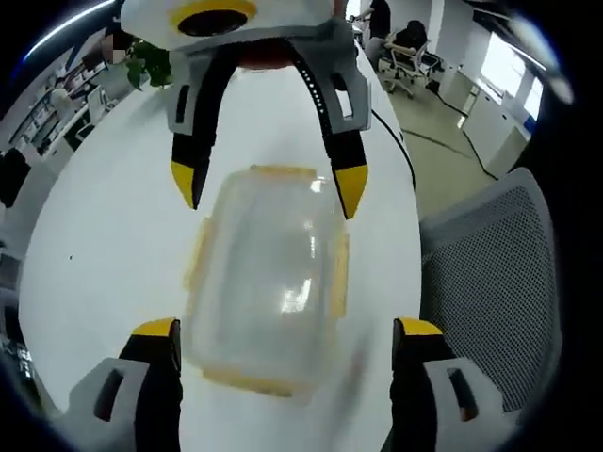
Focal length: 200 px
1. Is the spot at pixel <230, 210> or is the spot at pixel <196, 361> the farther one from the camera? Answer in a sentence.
That's the spot at pixel <230, 210>.
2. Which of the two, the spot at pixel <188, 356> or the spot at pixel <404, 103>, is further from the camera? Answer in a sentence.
My answer is the spot at pixel <404, 103>.
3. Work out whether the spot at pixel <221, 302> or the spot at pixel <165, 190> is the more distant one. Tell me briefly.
The spot at pixel <165, 190>.
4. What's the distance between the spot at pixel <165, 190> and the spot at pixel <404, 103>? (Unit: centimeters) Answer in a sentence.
The distance is about 256.1 centimetres.
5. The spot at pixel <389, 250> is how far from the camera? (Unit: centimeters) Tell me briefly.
Maybe 21.8 centimetres.
